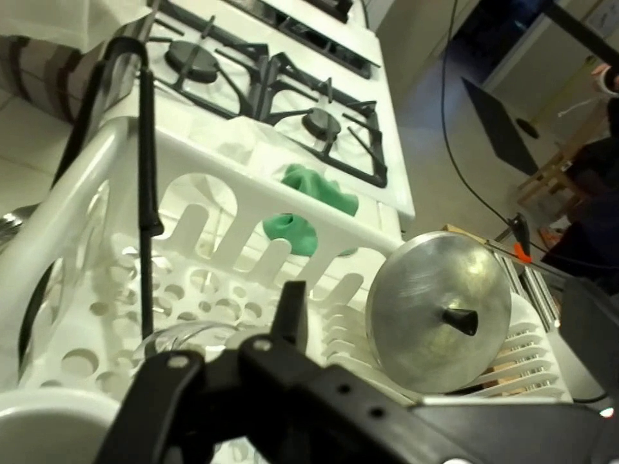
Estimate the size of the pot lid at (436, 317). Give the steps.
Physical size: about 15.5 cm
Endpoints: (418, 392), (458, 233)
Size in pixels = sqrt((458 - 418)^2 + (392 - 233)^2) = 164 px
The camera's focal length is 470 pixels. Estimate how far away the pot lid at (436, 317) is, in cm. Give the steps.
Depth = focal length * physical size / size in pixels = 470 * 15.5 / 164 = 44.4 cm
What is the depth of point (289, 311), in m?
0.131
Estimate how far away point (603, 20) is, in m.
4.142
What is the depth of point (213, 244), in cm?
48.5
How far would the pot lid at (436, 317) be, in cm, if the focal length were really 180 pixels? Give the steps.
Depth = focal length * physical size / size in pixels = 180 * 15.5 / 164 = 17.0 cm
